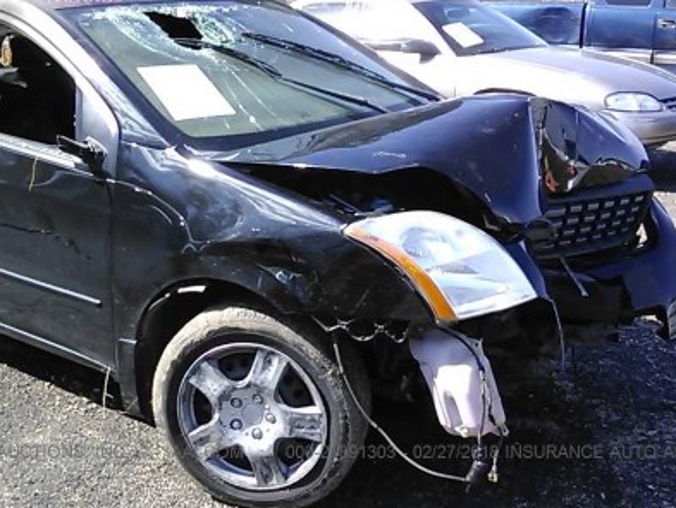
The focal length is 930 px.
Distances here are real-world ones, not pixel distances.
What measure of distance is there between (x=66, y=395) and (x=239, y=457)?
116 cm

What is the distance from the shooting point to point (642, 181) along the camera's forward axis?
3.68m

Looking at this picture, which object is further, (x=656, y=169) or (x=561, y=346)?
(x=656, y=169)

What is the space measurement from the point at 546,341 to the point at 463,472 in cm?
65

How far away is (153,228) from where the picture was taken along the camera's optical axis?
3145 millimetres

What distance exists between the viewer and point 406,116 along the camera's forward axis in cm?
351

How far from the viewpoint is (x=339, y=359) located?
2.92 m

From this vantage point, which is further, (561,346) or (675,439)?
(675,439)

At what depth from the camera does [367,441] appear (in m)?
3.47

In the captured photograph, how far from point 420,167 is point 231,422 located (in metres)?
1.05

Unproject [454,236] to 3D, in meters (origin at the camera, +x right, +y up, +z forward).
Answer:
(0.35, 0.05, 2.85)

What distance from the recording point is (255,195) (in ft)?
9.74

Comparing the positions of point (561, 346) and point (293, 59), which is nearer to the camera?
point (561, 346)

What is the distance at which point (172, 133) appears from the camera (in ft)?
10.6

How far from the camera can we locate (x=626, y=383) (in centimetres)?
422

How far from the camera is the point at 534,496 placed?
326 cm

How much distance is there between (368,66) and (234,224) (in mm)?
1665

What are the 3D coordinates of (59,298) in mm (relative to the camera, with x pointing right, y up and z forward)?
(-1061, -171, 3495)

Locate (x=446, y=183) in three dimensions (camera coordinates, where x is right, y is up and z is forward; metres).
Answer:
(0.34, 0.23, 3.01)

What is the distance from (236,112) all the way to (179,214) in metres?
0.60

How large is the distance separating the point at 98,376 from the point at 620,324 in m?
2.28

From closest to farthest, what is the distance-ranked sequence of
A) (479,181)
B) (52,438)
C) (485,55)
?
(479,181), (52,438), (485,55)

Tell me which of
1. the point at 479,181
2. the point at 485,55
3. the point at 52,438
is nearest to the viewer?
the point at 479,181
